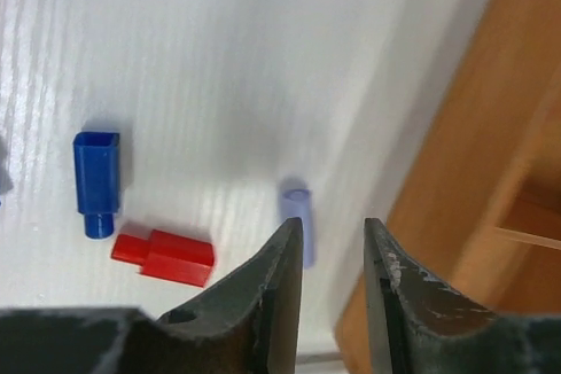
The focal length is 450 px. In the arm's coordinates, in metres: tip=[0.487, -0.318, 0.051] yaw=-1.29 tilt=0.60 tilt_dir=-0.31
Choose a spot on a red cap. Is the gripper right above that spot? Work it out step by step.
Red cap: at (171, 257)
Spot straight below the gripper: (309, 198)
Gap right in the image ≈ -0.052 m
Gap up in the image ≈ -0.011 m
Image right, in the arm's axes = (cos(yaw), sin(yaw)) = (cos(-1.29), sin(-1.29)) = (0.277, -0.961)
Image up, in the arm's axes = (-sin(yaw), cos(yaw)) = (0.961, 0.277)
Move = gap right × image right + gap up × image up = -0.052 × (0.277, -0.961) + (-0.011) × (0.961, 0.277) = (-0.025, 0.047) m
Goal = tip + move = (0.487, -0.318) + (-0.025, 0.047) = (0.462, -0.271) m
Length of the move = √((-0.025)² + 0.047²) = 0.053 m
Lined up (within 0.02 m)? 0.053 ≥ 0.02, so no
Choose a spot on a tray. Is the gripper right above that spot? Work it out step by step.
Tray: at (538, 102)
Spot straight below the gripper: (309, 198)
Gap right in the image ≈ 0.060 m
Gap up in the image ≈ 0.041 m
Image right, in the arm's axes = (cos(yaw), sin(yaw)) = (cos(-1.29), sin(-1.29)) = (0.277, -0.961)
Image up, in the arm's axes = (-sin(yaw), cos(yaw)) = (0.961, 0.277)
Move = gap right × image right + gap up × image up = 0.060 × (0.277, -0.961) + 0.041 × (0.961, 0.277) = (0.056, -0.046) m
Goal = tip + move = (0.487, -0.318) + (0.056, -0.046) = (0.543, -0.364) m
Length of the move = √(0.056² + (-0.046)²) = 0.072 m
Lined up (within 0.02 m)? 0.072 ≥ 0.02, so no
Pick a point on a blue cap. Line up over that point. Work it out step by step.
Blue cap: at (96, 177)
Spot straight below the gripper: (309, 198)
Gap right in the image ≈ -0.069 m
Gap up in the image ≈ 0.022 m
Image right, in the arm's axes = (cos(yaw), sin(yaw)) = (cos(-1.29), sin(-1.29)) = (0.277, -0.961)
Image up, in the arm's axes = (-sin(yaw), cos(yaw)) = (0.961, 0.277)
Move = gap right × image right + gap up × image up = -0.069 × (0.277, -0.961) + 0.022 × (0.961, 0.277) = (0.002, 0.072) m
Goal = tip + move = (0.487, -0.318) + (0.002, 0.072) = (0.489, -0.246) m
Length of the move = √(0.002² + 0.072²) = 0.072 m
Already lined up (within 0.02 m)? 0.072 ≥ 0.02, so no
